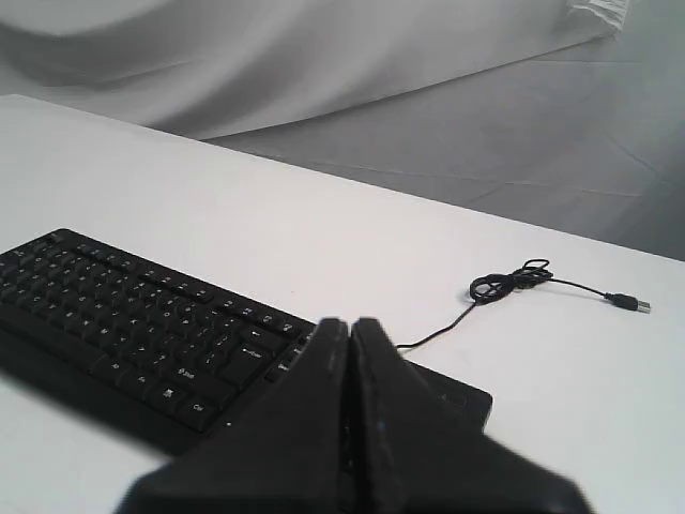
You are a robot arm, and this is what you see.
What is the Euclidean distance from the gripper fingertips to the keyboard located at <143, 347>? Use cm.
29.2
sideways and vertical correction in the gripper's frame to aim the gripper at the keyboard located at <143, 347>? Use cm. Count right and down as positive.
[-13.8, 13.0]
